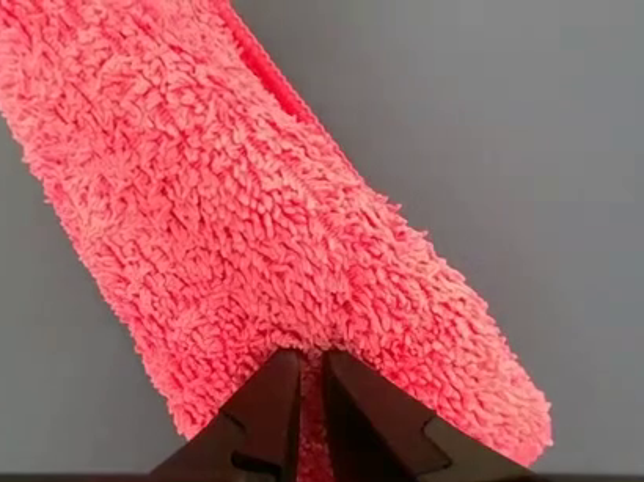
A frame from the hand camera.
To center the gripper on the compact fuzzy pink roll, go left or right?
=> Left.
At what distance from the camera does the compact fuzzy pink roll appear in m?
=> About 0.109 meters.
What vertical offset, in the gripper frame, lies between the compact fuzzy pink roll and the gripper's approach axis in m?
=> 0.027 meters up.
